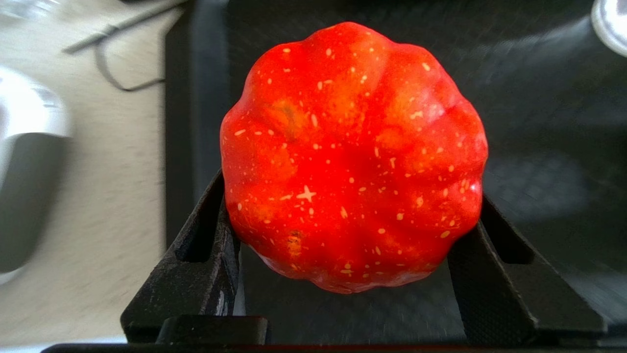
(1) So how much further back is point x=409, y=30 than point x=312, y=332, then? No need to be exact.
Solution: 0.03 m
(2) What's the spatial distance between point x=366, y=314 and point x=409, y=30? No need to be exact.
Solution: 0.19 m
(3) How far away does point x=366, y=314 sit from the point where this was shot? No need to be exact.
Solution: 0.18 m
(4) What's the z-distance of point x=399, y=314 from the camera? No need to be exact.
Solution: 0.18 m
